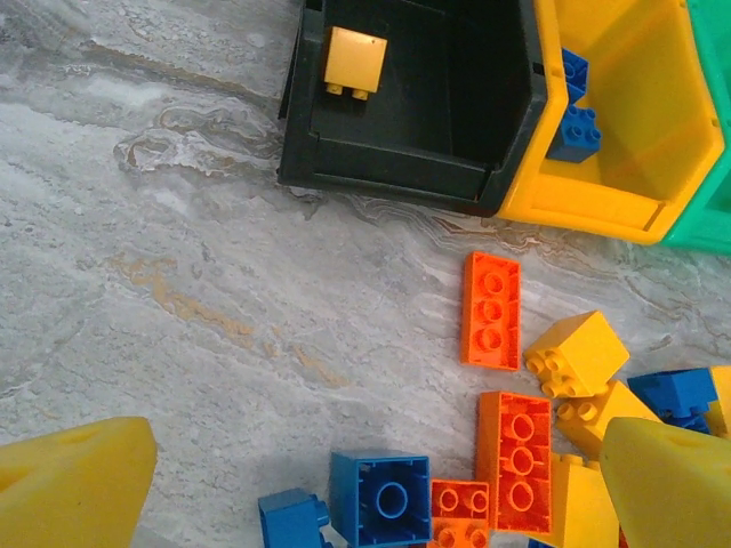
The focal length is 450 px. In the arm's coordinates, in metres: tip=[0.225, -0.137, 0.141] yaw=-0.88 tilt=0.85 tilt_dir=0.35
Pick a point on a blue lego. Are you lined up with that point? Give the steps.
Blue lego: pixel (292, 516)
Spot straight below the gripper: (282, 437)
Gap right in the image ≈ 0.001 m
Gap up in the image ≈ -0.028 m
Image right, in the arm's axes = (cos(yaw), sin(yaw)) = (cos(-0.88), sin(-0.88)) = (0.637, -0.771)
Image up, in the arm's axes = (-sin(yaw), cos(yaw)) = (0.771, 0.637)
Move = gap right * image right + gap up * image up = 0.001 * (0.637, -0.771) + (-0.028) * (0.771, 0.637) = (-0.021, -0.019) m
Goal = tip + move = (0.225, -0.137) + (-0.021, -0.019) = (0.204, -0.156) m
Length of the move = sqrt((-0.021)^2 + (-0.019)^2) = 0.028 m
Lined up (within 0.02 m)? 0.028 >= 0.02, so no
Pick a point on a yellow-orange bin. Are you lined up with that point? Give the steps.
Yellow-orange bin: pixel (648, 96)
Spot straight below the gripper: (282, 437)
Gap right in the image ≈ 0.217 m
Gap up in the image ≈ 0.209 m
Image right, in the arm's axes = (cos(yaw), sin(yaw)) = (cos(-0.88), sin(-0.88)) = (0.637, -0.771)
Image up, in the arm's axes = (-sin(yaw), cos(yaw)) = (0.771, 0.637)
Move = gap right * image right + gap up * image up = 0.217 * (0.637, -0.771) + 0.209 * (0.771, 0.637) = (0.299, -0.034) m
Goal = tip + move = (0.225, -0.137) + (0.299, -0.034) = (0.524, -0.171) m
Length of the move = sqrt(0.299^2 + (-0.034)^2) = 0.301 m
Lined up (within 0.02 m)? 0.301 >= 0.02, so no
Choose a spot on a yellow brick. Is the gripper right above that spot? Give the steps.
Yellow brick: pixel (579, 353)
Spot straight below the gripper: (282, 437)
Gap right in the image ≈ 0.150 m
Gap up in the image ≈ 0.041 m
Image right, in the arm's axes = (cos(yaw), sin(yaw)) = (cos(-0.88), sin(-0.88)) = (0.637, -0.771)
Image up, in the arm's axes = (-sin(yaw), cos(yaw)) = (0.771, 0.637)
Move = gap right * image right + gap up * image up = 0.150 * (0.637, -0.771) + 0.041 * (0.771, 0.637) = (0.127, -0.090) m
Goal = tip + move = (0.225, -0.137) + (0.127, -0.090) = (0.352, -0.227) m
Length of the move = sqrt(0.127^2 + (-0.090)^2) = 0.156 m
Lined up (within 0.02 m)? 0.156 >= 0.02, so no
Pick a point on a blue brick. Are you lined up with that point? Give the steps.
Blue brick: pixel (577, 142)
Spot straight below the gripper: (282, 437)
Gap right in the image ≈ 0.179 m
Gap up in the image ≈ 0.183 m
Image right, in the arm's axes = (cos(yaw), sin(yaw)) = (cos(-0.88), sin(-0.88)) = (0.637, -0.771)
Image up, in the arm's axes = (-sin(yaw), cos(yaw)) = (0.771, 0.637)
Move = gap right * image right + gap up * image up = 0.179 * (0.637, -0.771) + 0.183 * (0.771, 0.637) = (0.255, -0.021) m
Goal = tip + move = (0.225, -0.137) + (0.255, -0.021) = (0.480, -0.158) m
Length of the move = sqrt(0.255^2 + (-0.021)^2) = 0.256 m
Lined up (within 0.02 m)? 0.256 >= 0.02, so no
